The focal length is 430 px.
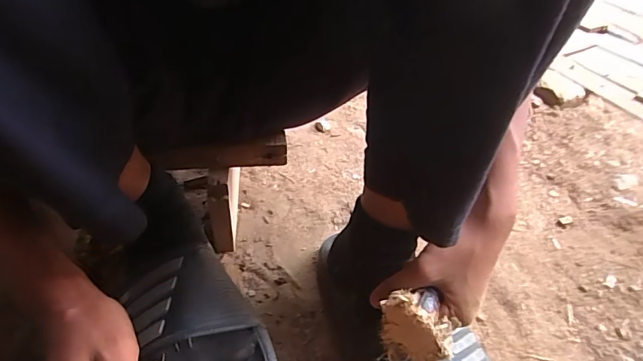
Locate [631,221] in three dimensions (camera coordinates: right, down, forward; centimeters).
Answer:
(45.6, 6.2, 67.2)

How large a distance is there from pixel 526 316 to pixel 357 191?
10.68 inches

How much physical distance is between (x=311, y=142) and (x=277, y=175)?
0.102 meters

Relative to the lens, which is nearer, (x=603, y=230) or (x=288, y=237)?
(x=288, y=237)

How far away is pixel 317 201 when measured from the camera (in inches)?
23.96

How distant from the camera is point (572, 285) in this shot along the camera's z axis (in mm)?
569

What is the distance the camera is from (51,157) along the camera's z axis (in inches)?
8.13

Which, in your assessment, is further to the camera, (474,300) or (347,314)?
(347,314)

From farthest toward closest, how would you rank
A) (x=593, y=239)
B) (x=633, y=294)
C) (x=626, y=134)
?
(x=626, y=134) > (x=593, y=239) > (x=633, y=294)

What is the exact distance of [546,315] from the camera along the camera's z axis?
53.7cm

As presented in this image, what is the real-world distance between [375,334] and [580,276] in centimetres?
34.0

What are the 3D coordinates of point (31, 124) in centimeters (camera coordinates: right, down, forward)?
(-13.6, -2.6, 19.4)

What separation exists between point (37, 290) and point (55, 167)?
0.384 feet

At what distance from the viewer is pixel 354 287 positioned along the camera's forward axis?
0.427 metres

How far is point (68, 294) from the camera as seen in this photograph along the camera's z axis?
27.8 centimetres

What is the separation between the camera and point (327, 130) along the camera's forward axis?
0.762m

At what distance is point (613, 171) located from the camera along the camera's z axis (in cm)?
76.4

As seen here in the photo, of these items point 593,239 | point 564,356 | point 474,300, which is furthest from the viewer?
point 593,239

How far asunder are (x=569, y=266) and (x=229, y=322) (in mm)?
489

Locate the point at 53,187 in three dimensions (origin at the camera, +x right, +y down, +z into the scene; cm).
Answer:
(-13.6, 0.4, 20.8)

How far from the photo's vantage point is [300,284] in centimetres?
49.8

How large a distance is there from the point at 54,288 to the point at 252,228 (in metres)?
0.306

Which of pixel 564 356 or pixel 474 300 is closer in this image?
pixel 474 300
